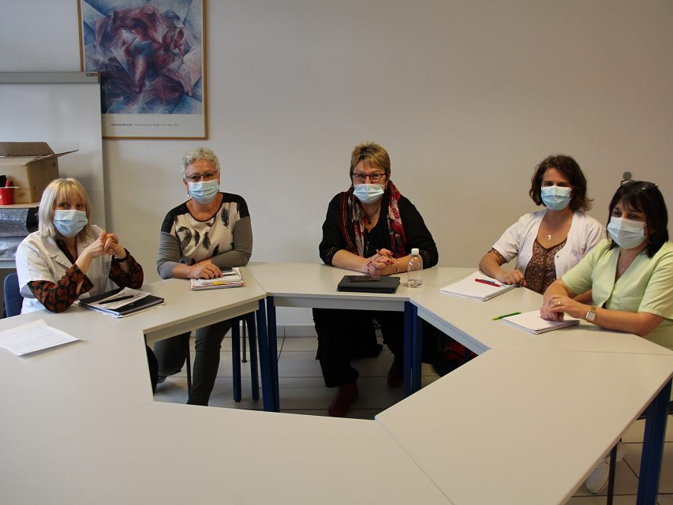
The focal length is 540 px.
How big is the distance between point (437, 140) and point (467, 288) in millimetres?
1489

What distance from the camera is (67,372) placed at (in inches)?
64.6

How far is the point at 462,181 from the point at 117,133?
235cm

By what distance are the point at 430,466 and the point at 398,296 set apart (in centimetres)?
127

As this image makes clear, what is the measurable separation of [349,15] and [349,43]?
0.17 metres

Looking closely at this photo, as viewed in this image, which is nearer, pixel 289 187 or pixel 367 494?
pixel 367 494

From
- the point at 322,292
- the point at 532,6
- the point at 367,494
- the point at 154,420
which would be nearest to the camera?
the point at 367,494

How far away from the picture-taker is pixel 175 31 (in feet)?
11.5

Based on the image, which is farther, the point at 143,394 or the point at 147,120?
the point at 147,120

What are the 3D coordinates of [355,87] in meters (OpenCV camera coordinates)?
(0.13, -1.10, 3.59)

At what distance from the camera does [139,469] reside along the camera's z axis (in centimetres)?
117

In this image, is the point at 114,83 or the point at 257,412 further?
the point at 114,83

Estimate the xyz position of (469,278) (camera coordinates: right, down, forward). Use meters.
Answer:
(0.65, 0.13, 2.65)

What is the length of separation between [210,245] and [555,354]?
183 cm

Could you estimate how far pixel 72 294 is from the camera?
2.19 meters

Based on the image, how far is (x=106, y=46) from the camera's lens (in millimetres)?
3492

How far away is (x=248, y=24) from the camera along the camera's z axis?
351cm

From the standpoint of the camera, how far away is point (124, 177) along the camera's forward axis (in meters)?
3.65

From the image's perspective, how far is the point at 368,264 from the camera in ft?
8.99

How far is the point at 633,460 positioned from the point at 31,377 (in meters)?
2.44

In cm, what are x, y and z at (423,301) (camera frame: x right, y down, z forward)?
(38, 21, 234)

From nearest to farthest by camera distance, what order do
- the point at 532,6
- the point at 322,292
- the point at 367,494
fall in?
the point at 367,494 → the point at 322,292 → the point at 532,6

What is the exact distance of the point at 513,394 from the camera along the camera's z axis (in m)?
1.51
